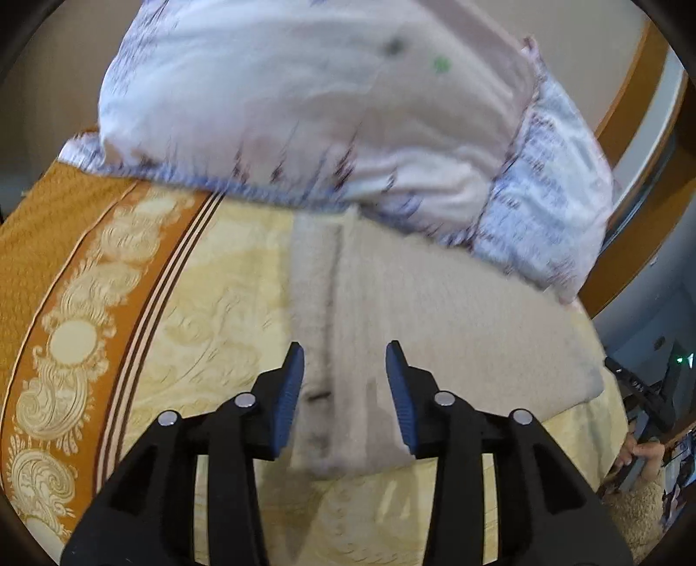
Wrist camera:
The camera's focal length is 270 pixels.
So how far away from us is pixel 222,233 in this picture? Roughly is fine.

It's roughly 21 cm from the lens.

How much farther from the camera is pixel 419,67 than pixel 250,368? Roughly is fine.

About 3 cm further away.

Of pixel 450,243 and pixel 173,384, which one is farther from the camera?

Pixel 450,243 sits farther back.

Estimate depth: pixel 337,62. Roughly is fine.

It's roughly 17 cm from the lens.

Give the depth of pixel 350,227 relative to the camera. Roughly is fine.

Pixel 350,227 sits about 27 cm away.

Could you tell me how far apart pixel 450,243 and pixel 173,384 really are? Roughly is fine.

Around 35 cm, point to point.

